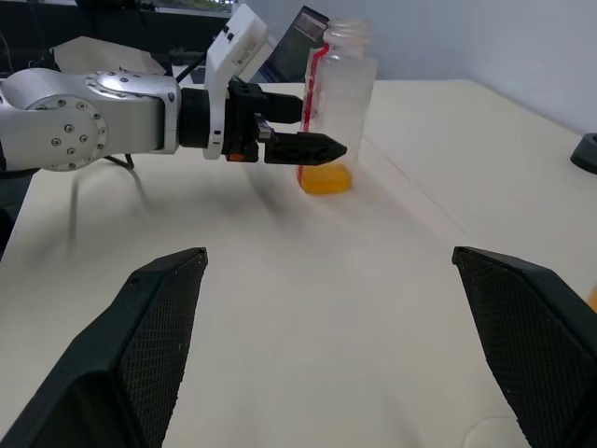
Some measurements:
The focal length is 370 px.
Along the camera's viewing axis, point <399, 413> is 21.0 cm out.
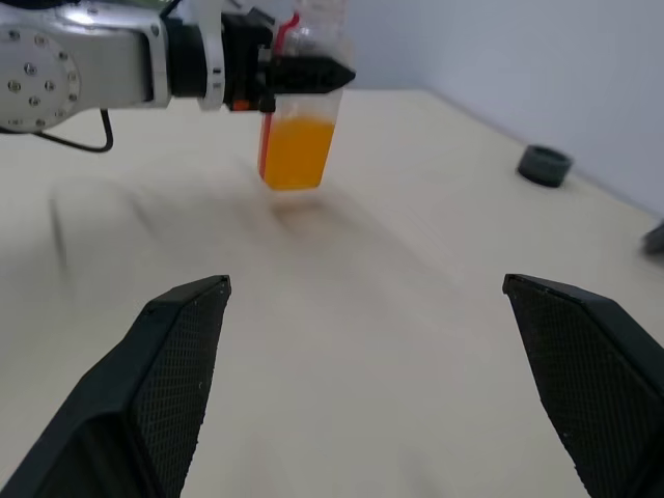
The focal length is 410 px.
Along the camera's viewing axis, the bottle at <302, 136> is 32.5 cm out.
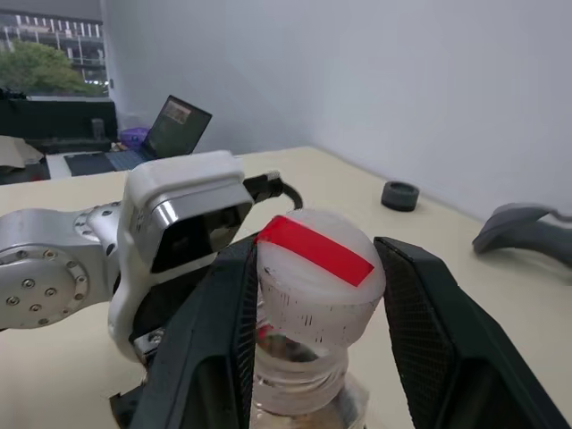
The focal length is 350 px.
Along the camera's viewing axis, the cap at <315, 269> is 8.5 cm out.
